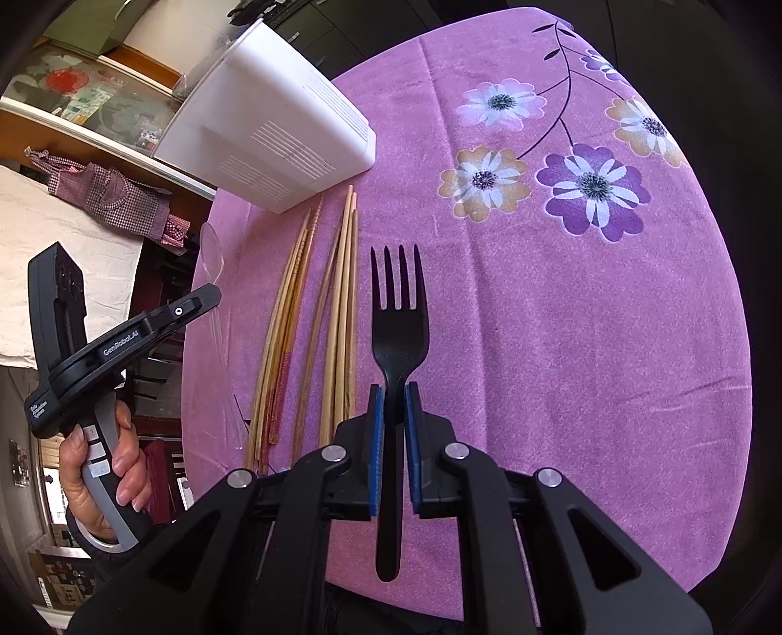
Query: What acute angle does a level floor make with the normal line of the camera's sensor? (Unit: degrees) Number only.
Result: 56
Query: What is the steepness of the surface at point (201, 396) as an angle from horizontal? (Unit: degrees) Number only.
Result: 0
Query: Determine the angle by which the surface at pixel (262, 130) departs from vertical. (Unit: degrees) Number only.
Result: 2
